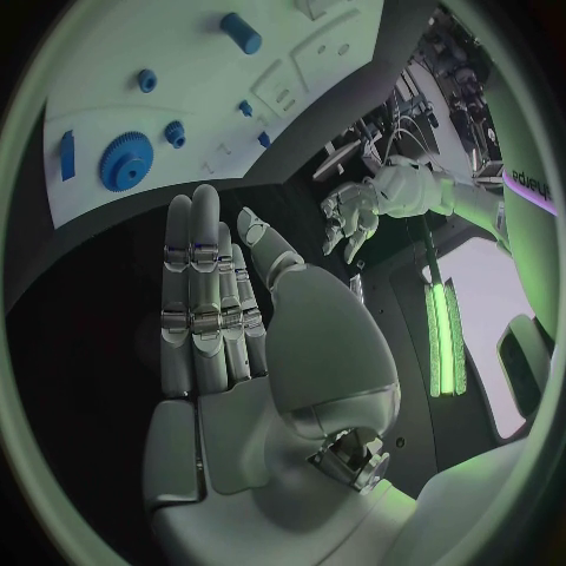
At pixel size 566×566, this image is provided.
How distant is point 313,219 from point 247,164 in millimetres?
2027

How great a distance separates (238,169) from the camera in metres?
0.329

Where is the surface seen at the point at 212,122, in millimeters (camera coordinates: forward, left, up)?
(159, 87, 171)

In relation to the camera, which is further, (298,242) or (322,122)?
(298,242)

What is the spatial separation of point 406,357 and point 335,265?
4.808 ft

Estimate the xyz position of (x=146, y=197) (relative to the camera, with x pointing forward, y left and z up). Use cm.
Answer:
(18.4, 20.6, 10.7)

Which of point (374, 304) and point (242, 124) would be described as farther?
point (374, 304)

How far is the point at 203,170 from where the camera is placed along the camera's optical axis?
238 mm

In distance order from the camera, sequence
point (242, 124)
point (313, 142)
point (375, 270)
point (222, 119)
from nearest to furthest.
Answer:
point (222, 119) < point (242, 124) < point (313, 142) < point (375, 270)

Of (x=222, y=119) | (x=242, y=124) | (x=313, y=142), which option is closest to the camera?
(x=222, y=119)

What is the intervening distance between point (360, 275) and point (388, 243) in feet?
2.502

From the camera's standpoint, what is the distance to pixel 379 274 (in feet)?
8.271

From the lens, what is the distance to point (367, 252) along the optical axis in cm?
281.0

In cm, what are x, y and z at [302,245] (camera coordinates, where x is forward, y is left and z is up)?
(144.8, -22.2, 27.6)

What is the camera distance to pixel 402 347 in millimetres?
1344

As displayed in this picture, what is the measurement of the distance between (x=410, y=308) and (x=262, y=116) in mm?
2234

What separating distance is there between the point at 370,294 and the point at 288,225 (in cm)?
179.5

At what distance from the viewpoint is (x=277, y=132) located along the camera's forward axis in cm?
29.0

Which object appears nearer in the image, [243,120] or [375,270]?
[243,120]

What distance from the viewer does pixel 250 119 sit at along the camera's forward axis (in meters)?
0.203

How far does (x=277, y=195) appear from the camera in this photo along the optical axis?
1.362m

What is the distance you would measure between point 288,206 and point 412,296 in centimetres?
186.1

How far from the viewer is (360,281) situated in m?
2.769
